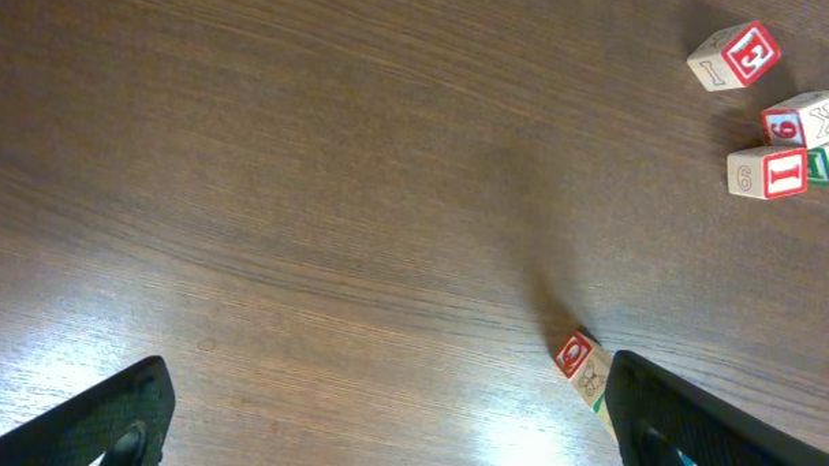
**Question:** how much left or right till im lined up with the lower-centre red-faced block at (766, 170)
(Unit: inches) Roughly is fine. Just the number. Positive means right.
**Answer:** +10

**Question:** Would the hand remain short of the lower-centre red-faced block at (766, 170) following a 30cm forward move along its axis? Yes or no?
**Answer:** no

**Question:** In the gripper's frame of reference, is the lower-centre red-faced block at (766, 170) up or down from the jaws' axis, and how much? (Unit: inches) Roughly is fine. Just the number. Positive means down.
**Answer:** +1

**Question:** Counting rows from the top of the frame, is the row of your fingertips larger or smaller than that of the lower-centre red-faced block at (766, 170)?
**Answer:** larger

